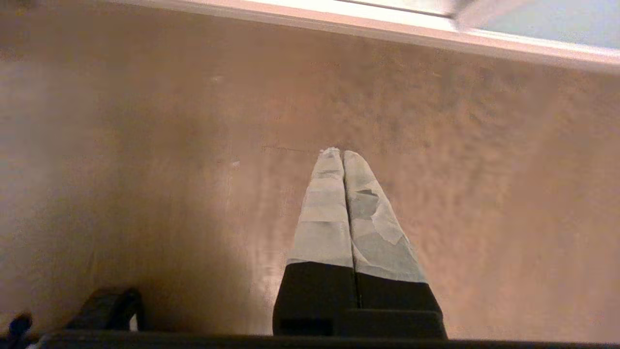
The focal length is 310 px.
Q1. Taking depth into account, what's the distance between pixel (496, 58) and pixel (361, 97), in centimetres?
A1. 26.8 centimetres.

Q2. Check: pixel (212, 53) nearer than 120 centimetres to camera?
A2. Yep.

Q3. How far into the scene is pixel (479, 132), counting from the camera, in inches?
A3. 24.3 inches.

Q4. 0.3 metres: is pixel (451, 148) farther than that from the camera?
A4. Yep.

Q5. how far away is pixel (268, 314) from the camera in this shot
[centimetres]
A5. 66.4 centimetres.

